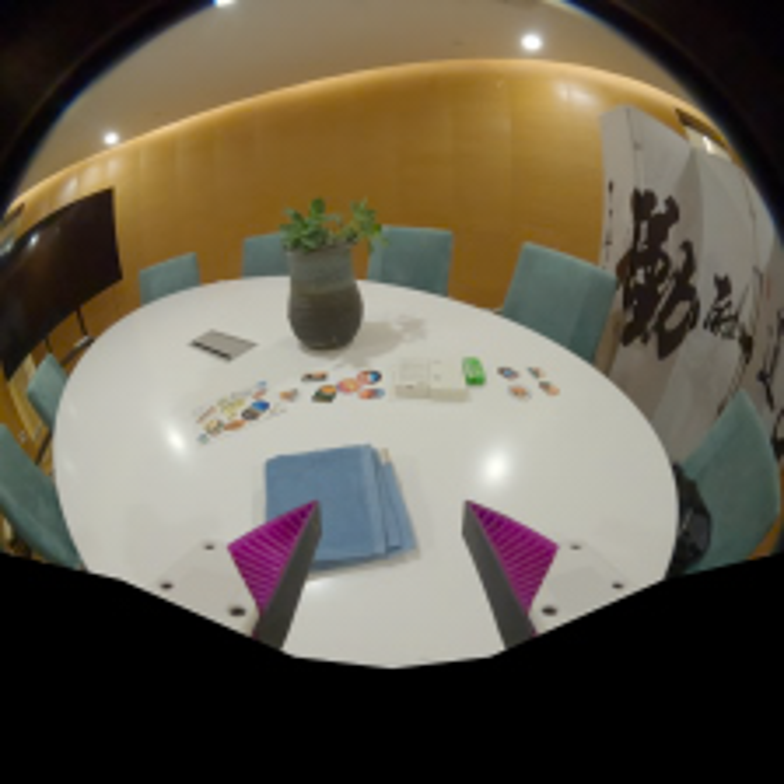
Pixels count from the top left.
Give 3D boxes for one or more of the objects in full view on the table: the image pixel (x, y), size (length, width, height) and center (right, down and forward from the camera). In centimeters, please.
- folded blue cloth: [365, 516]; [18.8, 16.6, 5.7]; [-7.7, 16.1, 39.9] cm

